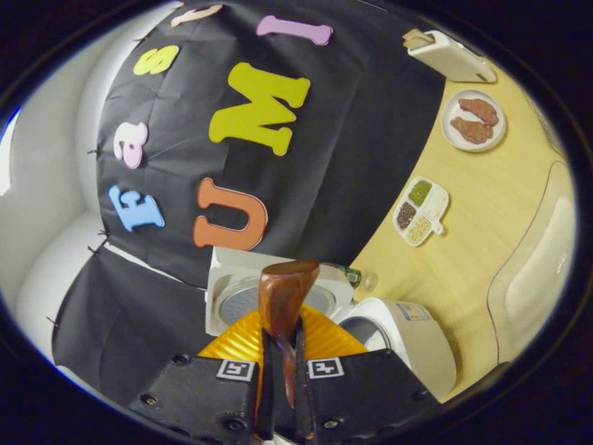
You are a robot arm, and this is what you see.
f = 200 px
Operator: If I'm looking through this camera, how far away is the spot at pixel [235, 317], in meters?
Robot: It's 0.279 meters away.
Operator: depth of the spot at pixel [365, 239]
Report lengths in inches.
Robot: 31.0 inches, roughly.
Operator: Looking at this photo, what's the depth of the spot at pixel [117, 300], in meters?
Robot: Close to 0.664 meters.
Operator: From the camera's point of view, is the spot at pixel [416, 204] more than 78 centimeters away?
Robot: nope
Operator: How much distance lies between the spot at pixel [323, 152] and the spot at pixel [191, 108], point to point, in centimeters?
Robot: ~52.4 centimeters
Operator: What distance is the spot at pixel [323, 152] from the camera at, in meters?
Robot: That's 0.652 meters.
